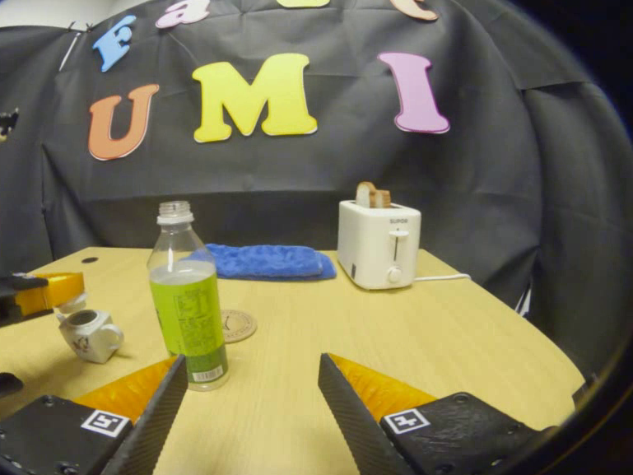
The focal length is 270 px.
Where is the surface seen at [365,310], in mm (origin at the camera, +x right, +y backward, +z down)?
(86, -415, 134)

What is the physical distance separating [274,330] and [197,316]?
17.0cm

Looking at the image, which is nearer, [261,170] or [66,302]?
[66,302]

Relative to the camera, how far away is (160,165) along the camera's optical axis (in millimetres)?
692

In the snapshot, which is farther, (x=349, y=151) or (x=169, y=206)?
(x=349, y=151)

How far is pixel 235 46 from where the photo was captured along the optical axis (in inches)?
24.22

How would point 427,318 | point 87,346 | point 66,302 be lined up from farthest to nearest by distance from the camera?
point 427,318, point 87,346, point 66,302

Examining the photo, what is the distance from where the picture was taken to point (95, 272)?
495 millimetres

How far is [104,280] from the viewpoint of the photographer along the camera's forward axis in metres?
0.455

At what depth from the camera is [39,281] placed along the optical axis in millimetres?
131

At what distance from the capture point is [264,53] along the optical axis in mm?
621

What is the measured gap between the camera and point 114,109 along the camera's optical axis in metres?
0.652

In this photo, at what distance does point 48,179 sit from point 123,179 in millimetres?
493

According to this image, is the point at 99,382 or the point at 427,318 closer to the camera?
the point at 99,382

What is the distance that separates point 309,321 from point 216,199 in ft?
1.643

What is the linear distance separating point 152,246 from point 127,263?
179 mm

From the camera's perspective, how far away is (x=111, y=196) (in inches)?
27.66

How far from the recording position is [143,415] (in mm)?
62

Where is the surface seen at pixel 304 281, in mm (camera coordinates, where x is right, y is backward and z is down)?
(-22, -538, 102)

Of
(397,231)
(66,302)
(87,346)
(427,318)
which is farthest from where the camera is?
(397,231)

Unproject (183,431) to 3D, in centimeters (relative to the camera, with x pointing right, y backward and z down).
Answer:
(-10.4, -15.2, 20.3)

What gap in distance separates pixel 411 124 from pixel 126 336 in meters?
0.801

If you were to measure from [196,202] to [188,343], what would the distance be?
1.983 feet
